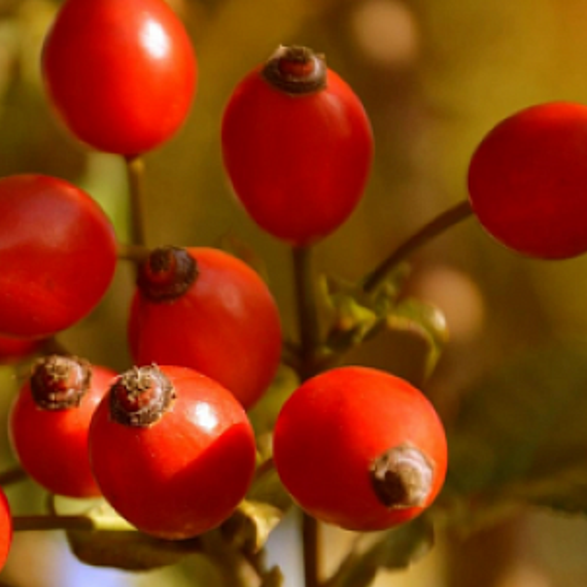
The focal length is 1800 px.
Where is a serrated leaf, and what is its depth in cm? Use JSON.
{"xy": [127, 551], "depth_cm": 15.6}
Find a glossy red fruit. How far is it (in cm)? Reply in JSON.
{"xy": [296, 146], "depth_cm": 15.5}
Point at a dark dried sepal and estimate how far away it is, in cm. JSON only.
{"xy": [296, 70], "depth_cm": 15.3}
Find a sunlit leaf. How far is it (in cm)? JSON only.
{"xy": [374, 562], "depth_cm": 16.7}
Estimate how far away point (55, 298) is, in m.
0.150
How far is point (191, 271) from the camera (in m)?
0.151
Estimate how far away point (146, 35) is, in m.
0.164
